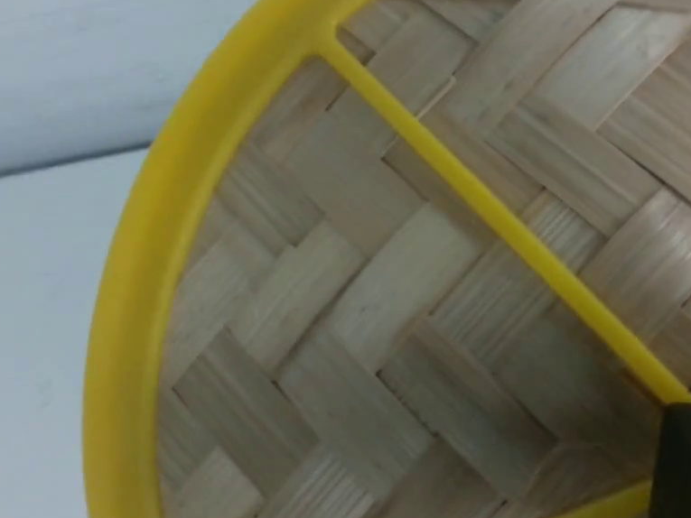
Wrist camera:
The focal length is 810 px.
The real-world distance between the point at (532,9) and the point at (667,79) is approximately 0.03 metres.
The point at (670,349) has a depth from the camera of 0.12 metres.
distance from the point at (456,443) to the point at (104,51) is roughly 0.49 metres
